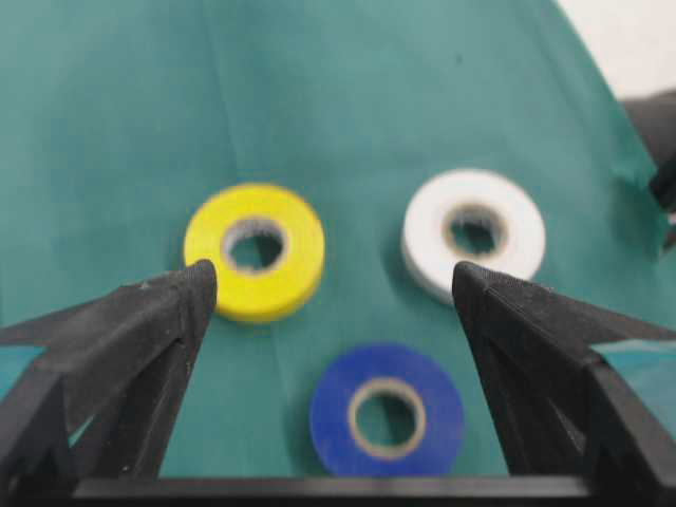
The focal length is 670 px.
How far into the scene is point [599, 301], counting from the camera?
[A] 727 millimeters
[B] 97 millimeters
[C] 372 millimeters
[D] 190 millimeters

[C]

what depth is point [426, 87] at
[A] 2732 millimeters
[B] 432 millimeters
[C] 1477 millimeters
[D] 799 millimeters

[B]

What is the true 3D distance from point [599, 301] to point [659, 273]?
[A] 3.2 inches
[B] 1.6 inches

[B]

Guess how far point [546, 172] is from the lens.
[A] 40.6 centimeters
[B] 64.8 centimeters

[A]

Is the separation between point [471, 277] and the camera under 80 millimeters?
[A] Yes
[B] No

[B]

